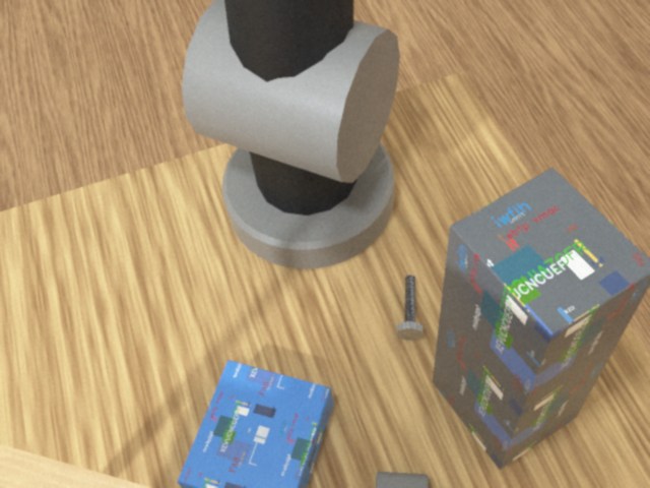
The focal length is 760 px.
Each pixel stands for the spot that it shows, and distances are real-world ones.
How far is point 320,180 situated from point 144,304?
0.551 feet

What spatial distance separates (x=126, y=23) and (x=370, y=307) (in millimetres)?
1480

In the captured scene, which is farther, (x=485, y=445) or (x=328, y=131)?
(x=485, y=445)

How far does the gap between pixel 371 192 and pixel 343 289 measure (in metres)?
0.077

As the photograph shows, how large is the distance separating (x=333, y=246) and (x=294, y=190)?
0.170 ft

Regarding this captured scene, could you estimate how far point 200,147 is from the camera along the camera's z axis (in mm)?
1590

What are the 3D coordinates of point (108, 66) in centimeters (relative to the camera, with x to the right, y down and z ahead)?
(-50.0, -40.9, 174.9)

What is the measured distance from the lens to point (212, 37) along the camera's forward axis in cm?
48.2

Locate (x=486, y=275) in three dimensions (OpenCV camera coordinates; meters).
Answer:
(0.077, 0.015, 0.362)

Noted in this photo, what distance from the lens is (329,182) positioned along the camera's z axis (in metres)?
0.551

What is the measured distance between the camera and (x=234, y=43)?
18.53 inches

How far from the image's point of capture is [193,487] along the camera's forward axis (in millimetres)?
473

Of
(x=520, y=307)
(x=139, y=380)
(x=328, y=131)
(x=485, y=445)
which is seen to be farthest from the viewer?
(x=139, y=380)

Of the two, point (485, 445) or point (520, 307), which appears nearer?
point (520, 307)

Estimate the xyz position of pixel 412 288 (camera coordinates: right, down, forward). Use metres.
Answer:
(0.065, 0.033, 0.559)

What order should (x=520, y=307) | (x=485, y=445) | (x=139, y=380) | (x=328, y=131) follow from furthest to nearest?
(x=139, y=380)
(x=485, y=445)
(x=328, y=131)
(x=520, y=307)

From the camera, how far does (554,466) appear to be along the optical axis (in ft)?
1.616

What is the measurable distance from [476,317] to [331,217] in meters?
0.198

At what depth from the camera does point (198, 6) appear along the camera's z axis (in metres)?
1.846

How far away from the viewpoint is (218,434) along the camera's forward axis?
0.489 m

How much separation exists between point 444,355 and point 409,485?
0.084m

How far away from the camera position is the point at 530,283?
0.351 m

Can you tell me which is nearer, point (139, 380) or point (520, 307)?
point (520, 307)
